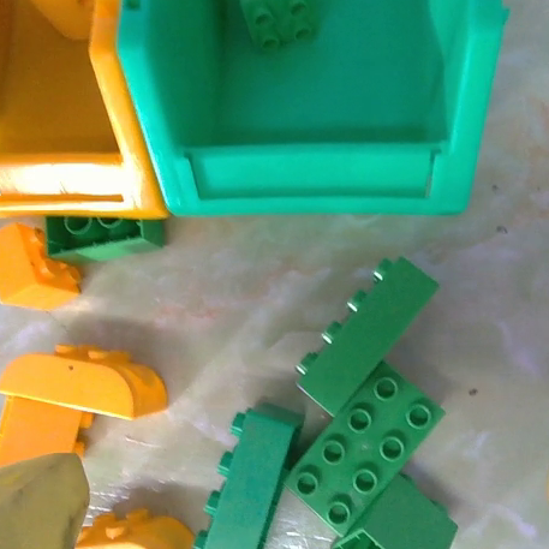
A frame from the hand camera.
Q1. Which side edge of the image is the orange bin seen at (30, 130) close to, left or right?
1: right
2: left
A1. 2

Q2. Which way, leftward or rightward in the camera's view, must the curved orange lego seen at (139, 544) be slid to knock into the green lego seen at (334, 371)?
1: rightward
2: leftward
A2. 1

